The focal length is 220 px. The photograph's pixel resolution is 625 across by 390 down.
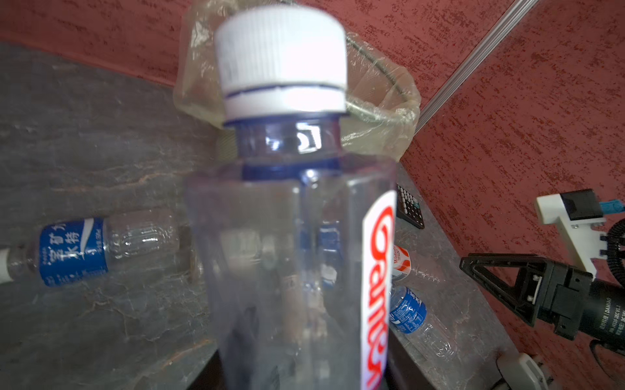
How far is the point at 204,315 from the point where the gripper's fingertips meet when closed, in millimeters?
267

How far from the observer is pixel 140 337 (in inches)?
10.05

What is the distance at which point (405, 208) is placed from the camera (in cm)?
64.3

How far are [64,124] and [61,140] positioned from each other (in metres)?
0.035

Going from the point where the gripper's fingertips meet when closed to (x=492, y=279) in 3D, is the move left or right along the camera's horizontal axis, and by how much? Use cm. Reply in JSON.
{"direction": "right", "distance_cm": 21.7}

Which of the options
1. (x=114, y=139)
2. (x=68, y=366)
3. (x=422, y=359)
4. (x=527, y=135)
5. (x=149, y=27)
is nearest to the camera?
(x=68, y=366)

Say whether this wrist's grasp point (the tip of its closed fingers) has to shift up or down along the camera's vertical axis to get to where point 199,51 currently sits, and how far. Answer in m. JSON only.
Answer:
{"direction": "up", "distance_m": 0.171}

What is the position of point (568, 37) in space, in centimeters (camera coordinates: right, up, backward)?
(64.7, 36.7, -54.9)

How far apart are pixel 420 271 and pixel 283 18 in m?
0.511

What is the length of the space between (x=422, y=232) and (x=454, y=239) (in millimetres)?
185

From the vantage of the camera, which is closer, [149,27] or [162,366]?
[162,366]

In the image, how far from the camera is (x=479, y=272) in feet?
0.870

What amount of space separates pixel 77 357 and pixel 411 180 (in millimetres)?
880

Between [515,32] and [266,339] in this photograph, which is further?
[515,32]

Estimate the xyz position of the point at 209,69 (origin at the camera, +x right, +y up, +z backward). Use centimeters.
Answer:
(-9.1, 10.5, -19.9)

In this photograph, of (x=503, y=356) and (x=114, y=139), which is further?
(x=503, y=356)

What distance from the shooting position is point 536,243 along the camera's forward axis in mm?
573

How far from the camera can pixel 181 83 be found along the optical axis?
0.210 m

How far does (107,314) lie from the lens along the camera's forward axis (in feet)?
0.835

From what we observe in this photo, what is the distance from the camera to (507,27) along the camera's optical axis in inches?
25.43

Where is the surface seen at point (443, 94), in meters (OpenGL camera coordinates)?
(0.482, 0.335, -0.793)

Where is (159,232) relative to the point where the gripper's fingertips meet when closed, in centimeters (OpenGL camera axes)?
(-18.9, 0.5, -18.2)

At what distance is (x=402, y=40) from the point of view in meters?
0.615

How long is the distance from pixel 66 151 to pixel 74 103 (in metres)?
0.113

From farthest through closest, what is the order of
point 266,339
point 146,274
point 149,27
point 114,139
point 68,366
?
point 149,27 → point 114,139 → point 146,274 → point 68,366 → point 266,339

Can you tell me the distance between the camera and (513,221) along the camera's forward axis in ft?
2.028

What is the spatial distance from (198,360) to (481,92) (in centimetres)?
95.3
